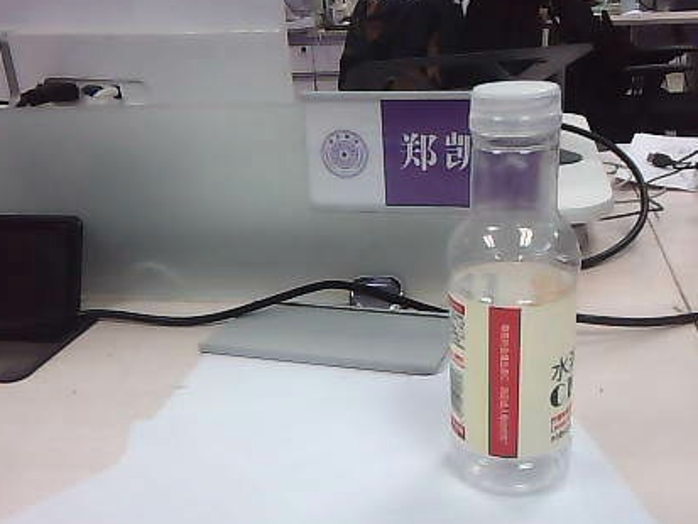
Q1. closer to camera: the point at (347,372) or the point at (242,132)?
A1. point at (347,372)

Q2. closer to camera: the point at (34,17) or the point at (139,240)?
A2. point at (139,240)

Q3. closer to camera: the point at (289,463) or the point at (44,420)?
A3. point at (289,463)

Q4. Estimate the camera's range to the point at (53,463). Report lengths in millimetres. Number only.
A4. 448

